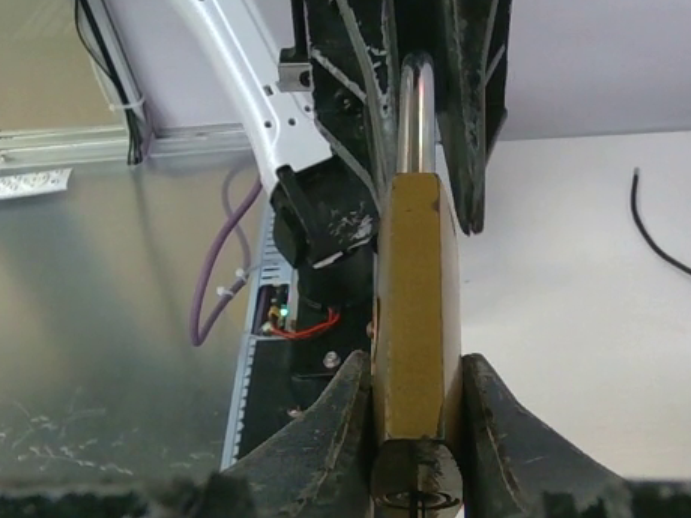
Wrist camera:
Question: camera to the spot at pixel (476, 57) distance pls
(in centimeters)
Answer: about 16.4 cm

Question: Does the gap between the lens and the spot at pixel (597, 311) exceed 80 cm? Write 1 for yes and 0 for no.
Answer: 0

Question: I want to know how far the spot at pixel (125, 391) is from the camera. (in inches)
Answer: about 22.4 in

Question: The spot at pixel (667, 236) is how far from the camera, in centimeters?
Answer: about 62.0 cm

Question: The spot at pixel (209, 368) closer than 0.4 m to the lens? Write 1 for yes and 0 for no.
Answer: 0

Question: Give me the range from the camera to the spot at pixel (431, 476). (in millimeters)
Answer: about 99 mm

